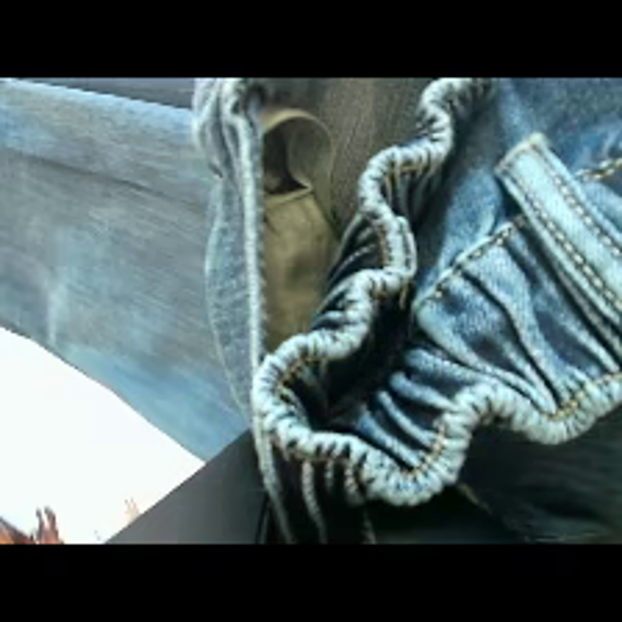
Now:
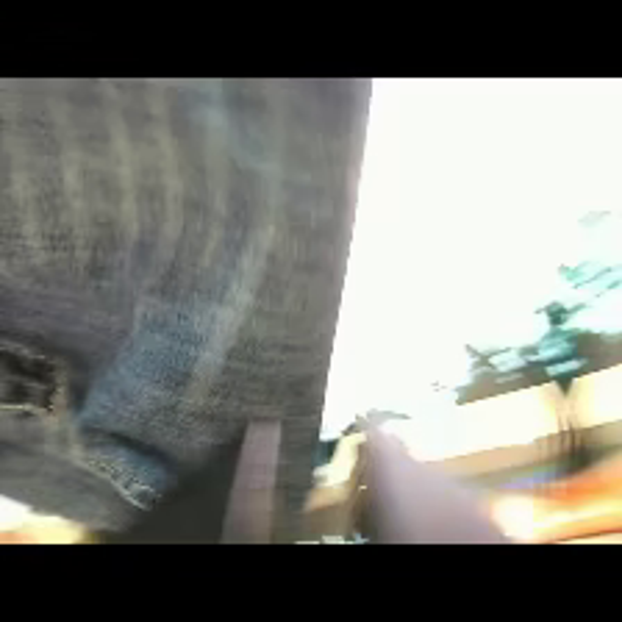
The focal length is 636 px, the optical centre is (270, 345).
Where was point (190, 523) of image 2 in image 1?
on the gripper
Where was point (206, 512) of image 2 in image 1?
on the gripper
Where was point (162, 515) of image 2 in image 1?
on the gripper
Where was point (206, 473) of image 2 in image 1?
on the gripper
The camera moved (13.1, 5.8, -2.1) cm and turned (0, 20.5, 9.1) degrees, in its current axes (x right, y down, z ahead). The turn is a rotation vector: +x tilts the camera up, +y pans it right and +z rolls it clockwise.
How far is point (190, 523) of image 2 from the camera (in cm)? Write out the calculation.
Same point in image 1: it moves with the camera, so can't triangulate
Depth ≈ 10.8 cm
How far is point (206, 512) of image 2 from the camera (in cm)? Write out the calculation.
Same point in image 1: it moves with the camera, so can't triangulate
Depth ≈ 11.1 cm
